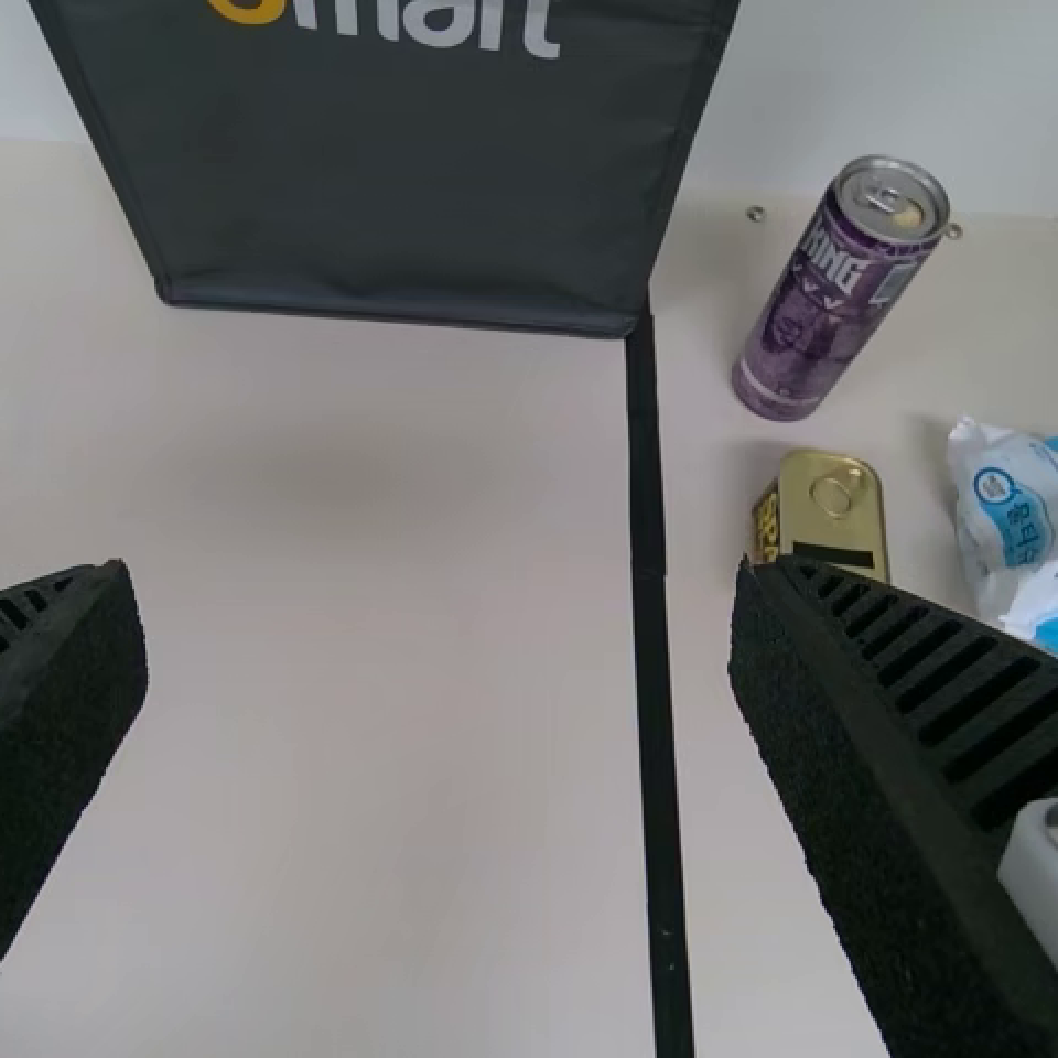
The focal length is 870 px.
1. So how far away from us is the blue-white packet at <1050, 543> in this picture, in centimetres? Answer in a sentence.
Looking through the camera, the blue-white packet at <1050, 543> is about 43 cm away.
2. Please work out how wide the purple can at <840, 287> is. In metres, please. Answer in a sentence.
From the image, the width of the purple can at <840, 287> is estimated at 0.06 m.
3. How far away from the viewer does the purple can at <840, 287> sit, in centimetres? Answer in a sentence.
In this image, the depth of the purple can at <840, 287> is roughly 42 cm.
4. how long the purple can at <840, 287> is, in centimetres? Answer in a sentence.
At its longest, the purple can at <840, 287> measures roughly 16 cm.
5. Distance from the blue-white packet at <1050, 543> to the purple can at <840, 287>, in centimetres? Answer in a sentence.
The direct distance between the purple can at <840, 287> and the blue-white packet at <1050, 543> works out to 17 cm.
